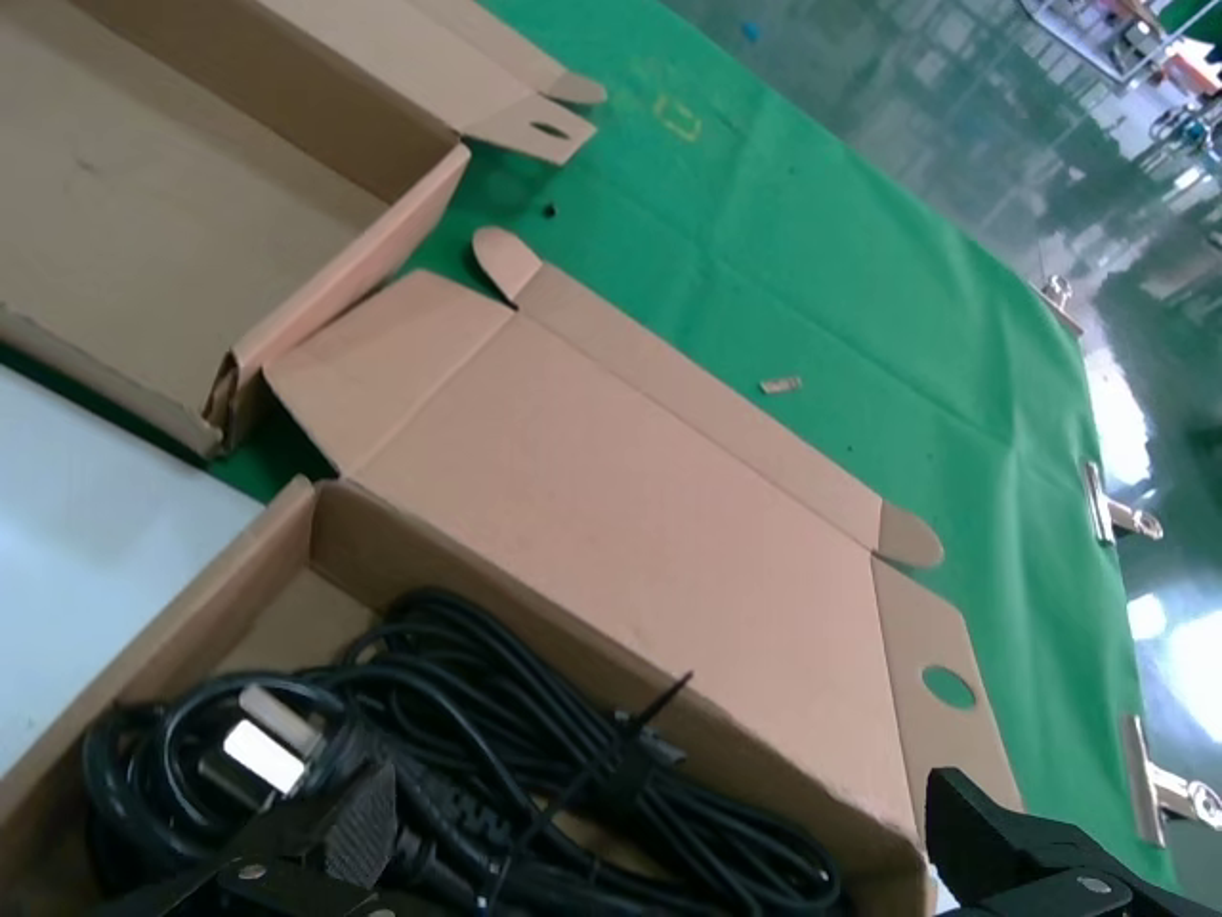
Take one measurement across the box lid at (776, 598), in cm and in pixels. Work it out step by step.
True size ≈ 32.6 cm
Endpoints: (359, 307), (1006, 759)
Apparent size = √((1006 - 359)² + (759 - 307)²) = 789 px
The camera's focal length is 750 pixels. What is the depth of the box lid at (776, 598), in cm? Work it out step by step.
Distance from the camera = focal length · true size / apparent size = 750 · 32.6 / 789 = 31.0 cm
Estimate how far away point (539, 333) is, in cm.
37.6
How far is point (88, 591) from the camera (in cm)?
22.8
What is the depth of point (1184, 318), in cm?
373.7
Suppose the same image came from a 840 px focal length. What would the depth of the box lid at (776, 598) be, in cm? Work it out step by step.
Distance from the camera = focal length · true size / apparent size = 840 · 32.6 / 789 = 34.7 cm
